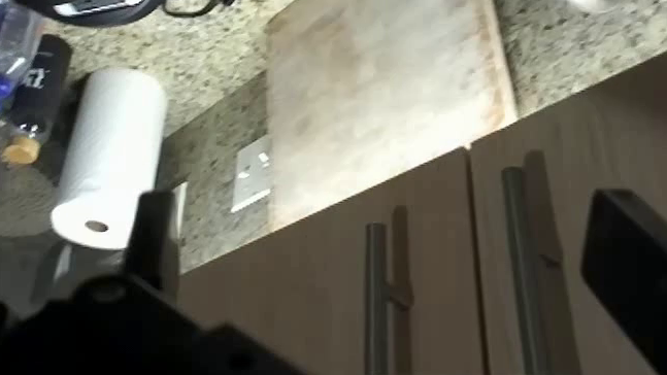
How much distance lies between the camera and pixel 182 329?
4.01 inches

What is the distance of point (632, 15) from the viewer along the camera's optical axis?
786 mm

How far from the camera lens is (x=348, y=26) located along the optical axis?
3.390 ft

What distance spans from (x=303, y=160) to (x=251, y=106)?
0.944 ft

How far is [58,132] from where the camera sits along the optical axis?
1.31m

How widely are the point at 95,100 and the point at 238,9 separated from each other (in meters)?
0.31

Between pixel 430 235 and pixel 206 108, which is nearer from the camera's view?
pixel 430 235

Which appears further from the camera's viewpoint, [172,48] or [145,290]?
[172,48]

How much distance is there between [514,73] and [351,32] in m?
0.25

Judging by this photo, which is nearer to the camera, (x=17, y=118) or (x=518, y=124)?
(x=518, y=124)

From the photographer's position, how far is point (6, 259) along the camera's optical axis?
190.5 cm

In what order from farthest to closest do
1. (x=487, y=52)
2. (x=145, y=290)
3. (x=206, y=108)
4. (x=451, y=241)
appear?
(x=206, y=108) → (x=487, y=52) → (x=451, y=241) → (x=145, y=290)

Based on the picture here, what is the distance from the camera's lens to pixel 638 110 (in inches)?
15.44

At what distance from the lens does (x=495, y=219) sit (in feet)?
1.40

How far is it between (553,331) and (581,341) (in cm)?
1.5

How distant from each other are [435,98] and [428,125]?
0.03 metres

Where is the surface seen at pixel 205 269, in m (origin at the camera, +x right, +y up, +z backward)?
(-0.105, -0.067, -0.613)

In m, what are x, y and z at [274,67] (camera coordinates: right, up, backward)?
(-0.090, 0.182, -1.133)

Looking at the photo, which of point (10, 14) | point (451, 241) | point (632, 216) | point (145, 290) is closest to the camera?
point (145, 290)

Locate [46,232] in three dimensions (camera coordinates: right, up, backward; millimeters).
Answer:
(-625, -99, -1594)

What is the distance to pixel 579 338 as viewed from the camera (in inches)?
14.02

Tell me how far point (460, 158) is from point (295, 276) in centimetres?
14.0

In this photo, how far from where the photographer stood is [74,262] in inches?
62.17
